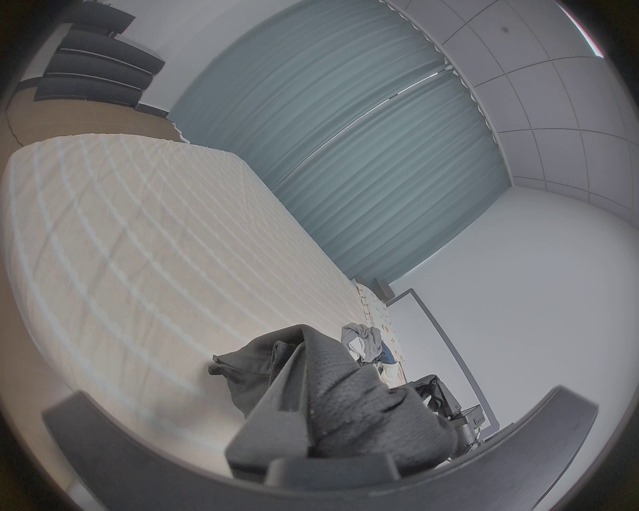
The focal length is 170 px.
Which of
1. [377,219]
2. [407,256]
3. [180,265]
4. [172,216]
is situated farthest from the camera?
[407,256]

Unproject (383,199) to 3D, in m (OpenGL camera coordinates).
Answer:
(0.655, 0.568, -1.639)

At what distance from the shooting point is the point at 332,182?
62.65 inches

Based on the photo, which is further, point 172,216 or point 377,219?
point 377,219

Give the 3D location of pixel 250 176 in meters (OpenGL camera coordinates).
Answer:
(-0.495, 0.572, -1.132)

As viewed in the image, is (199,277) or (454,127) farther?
(454,127)

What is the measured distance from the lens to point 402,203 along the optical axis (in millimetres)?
1646

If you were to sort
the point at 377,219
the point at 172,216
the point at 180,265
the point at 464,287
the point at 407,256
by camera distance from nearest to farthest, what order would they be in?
the point at 180,265, the point at 172,216, the point at 464,287, the point at 377,219, the point at 407,256

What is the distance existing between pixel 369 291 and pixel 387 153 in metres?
1.345

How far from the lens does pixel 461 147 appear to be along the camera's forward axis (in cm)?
135.9

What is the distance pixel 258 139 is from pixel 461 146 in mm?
2156

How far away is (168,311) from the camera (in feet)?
0.824

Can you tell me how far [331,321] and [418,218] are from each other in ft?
5.106

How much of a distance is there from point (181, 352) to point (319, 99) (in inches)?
76.68

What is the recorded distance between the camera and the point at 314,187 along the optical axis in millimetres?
1611

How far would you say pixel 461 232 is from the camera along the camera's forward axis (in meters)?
1.729

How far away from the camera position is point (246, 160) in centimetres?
150.5

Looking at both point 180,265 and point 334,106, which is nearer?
point 180,265

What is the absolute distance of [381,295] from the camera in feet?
6.058

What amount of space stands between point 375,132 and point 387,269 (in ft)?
4.872

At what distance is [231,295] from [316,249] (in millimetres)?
995

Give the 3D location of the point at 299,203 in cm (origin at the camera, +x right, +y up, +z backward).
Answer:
(-19.3, 52.0, -167.6)

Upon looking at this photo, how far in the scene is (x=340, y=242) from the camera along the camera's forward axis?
72.16 inches
